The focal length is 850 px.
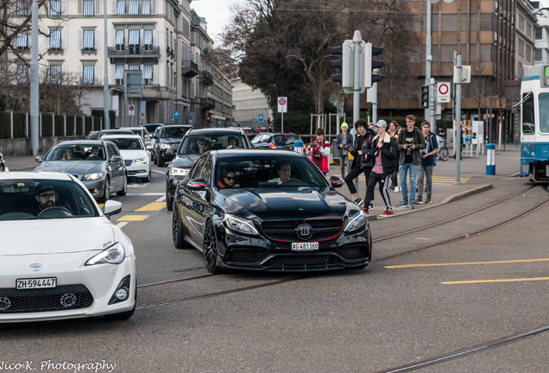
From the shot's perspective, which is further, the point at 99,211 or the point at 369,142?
the point at 369,142

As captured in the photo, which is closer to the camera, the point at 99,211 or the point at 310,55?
the point at 99,211

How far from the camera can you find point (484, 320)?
692 cm

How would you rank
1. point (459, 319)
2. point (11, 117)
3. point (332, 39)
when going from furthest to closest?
point (332, 39) → point (11, 117) → point (459, 319)

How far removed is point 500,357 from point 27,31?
43.2 metres

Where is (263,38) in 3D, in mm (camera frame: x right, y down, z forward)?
(-722, -9909, 56812)

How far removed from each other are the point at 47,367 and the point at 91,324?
4.48ft

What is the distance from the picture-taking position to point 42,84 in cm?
5597

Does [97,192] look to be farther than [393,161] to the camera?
Yes

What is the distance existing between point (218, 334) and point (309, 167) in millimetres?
4528

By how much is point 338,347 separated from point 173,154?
30.4 metres

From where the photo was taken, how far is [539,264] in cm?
1005

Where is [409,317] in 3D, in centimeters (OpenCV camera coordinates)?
(112, 109, 706)

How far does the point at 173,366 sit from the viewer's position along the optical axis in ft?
18.0

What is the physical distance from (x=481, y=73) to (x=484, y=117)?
417 cm

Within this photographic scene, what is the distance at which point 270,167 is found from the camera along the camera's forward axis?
1038 cm

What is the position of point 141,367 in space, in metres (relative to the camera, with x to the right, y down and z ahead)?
(-0.85, 1.16, 5.46)

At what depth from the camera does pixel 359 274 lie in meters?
9.39

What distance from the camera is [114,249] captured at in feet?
22.0

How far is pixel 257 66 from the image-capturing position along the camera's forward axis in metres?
58.4

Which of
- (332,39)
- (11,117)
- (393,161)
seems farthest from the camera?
(332,39)

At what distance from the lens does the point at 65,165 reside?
19.2 meters

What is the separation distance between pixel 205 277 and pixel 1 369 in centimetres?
395
